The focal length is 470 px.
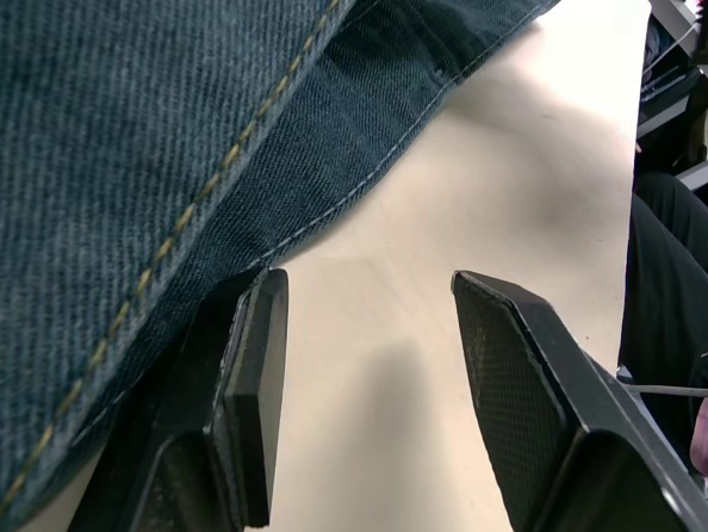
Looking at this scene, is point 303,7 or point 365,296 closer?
point 303,7

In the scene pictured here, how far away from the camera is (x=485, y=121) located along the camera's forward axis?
18.7cm

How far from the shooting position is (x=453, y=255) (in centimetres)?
13.9

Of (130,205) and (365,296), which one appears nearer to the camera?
(130,205)

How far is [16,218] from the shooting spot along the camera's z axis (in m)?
0.056

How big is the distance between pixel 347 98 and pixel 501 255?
0.068m

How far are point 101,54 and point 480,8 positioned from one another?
18.3cm

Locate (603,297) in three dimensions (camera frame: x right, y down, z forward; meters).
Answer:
(0.091, 0.012, 0.172)

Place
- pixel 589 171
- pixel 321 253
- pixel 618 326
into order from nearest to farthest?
pixel 321 253, pixel 618 326, pixel 589 171

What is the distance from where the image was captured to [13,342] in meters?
0.055

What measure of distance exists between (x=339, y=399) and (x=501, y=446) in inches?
1.48

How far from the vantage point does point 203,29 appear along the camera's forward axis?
2.62 inches

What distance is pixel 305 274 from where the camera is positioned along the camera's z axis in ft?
0.359

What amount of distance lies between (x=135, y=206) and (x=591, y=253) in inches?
6.68

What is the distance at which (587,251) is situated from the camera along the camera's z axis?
181mm

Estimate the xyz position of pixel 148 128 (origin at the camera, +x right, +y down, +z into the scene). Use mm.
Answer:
(-28, -19, 62)

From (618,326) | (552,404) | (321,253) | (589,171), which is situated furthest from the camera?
(589,171)

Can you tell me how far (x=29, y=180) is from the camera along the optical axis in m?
0.057

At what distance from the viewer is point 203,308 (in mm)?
66

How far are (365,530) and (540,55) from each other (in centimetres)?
23.9

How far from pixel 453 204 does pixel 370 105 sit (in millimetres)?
40

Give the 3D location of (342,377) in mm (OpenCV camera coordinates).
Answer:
(-3, 25, 103)

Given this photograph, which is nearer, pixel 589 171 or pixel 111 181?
pixel 111 181
